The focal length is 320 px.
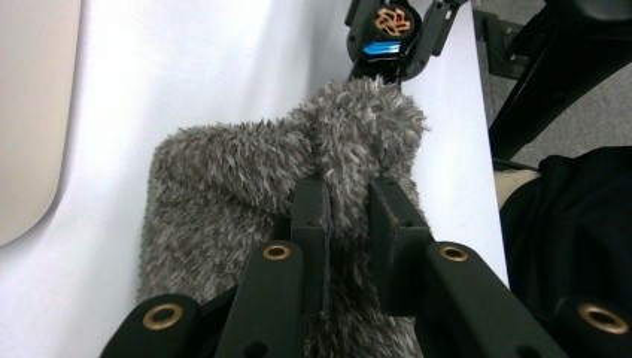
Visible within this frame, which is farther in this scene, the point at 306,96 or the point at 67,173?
the point at 306,96

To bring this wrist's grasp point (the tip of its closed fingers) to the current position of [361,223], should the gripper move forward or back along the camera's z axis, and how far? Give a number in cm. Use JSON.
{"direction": "back", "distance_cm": 2.0}

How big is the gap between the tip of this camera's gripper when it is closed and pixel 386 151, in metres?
0.024

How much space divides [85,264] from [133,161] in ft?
0.188

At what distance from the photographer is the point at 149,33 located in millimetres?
212

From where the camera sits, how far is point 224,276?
0.103m

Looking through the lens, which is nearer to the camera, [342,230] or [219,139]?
[342,230]

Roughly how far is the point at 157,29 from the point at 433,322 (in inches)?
9.29

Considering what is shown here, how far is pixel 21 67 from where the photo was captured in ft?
0.456

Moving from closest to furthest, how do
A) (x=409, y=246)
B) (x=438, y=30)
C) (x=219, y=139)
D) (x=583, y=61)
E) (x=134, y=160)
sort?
(x=409, y=246)
(x=219, y=139)
(x=438, y=30)
(x=134, y=160)
(x=583, y=61)

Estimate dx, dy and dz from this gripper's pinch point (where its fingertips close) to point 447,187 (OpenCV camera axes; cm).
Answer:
(7.3, -0.2, 8.9)

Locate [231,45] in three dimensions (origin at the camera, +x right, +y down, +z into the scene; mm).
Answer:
(-57, -91, 219)

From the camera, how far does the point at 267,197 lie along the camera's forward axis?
0.103 meters

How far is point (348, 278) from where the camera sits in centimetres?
9.1

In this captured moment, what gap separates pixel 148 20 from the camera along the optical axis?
8.49 inches

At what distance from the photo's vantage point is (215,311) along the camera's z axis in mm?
62

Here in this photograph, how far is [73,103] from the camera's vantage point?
0.186 m

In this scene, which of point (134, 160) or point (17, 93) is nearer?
point (17, 93)

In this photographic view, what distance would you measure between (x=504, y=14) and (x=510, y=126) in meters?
1.147

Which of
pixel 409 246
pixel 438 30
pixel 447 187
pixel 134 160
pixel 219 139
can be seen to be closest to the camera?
pixel 409 246

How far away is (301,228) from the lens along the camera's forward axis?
7.5cm

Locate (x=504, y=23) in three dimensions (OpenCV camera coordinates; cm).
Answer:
(73.1, -60.6, 124.6)

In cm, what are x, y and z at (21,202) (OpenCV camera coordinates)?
(-12.8, 1.0, 14.0)

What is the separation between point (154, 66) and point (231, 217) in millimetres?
147

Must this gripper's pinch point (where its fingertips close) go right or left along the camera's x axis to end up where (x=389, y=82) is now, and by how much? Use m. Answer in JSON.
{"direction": "right", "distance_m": 0.028}

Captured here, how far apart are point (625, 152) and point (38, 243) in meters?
0.514

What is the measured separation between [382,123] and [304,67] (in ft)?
0.443
